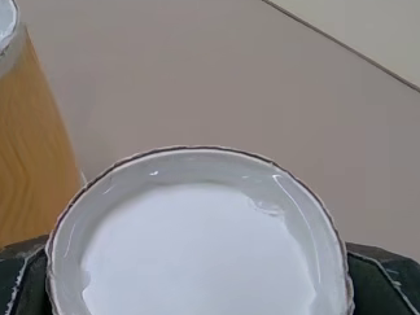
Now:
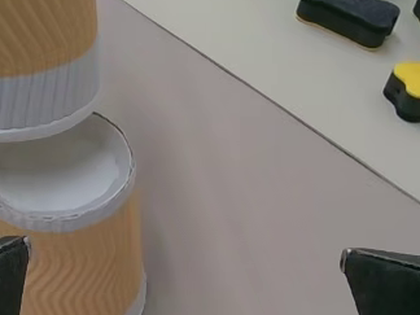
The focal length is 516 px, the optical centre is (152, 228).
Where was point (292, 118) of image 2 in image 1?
[382, 74]
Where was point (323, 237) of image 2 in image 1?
out of view
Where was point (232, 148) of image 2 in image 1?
[309, 119]
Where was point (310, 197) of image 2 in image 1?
[418, 180]
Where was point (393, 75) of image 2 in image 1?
out of view
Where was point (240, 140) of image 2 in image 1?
[318, 108]
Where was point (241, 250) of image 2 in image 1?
hidden
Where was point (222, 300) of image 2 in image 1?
out of view
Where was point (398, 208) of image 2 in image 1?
out of view
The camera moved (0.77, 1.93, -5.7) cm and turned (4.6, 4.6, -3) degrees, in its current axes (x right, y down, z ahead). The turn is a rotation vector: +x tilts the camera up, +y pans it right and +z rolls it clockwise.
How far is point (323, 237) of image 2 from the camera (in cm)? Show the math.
Match in image 1: out of view, so can't triangulate
Depth by eye ≈ 25.9 cm
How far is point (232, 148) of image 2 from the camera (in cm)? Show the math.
Match in image 1: (309, 119)
Lens distortion: small
With the camera's turn undone = (309, 119) rotated by (-4.6, -4.6, 3) degrees = (267, 170)
Shift in x = 267 - 232 = 35 px
Pixels from centre = 267 - 152 = 115 px
Depth = (focal length * move right - pixels from centre * move ahead) / shift = (516 * 0.77 - 115 * (-5.7)) / 35 = (397.32 - (-655.5)) / 35 = 1052.82 / 35 = 30.1 cm
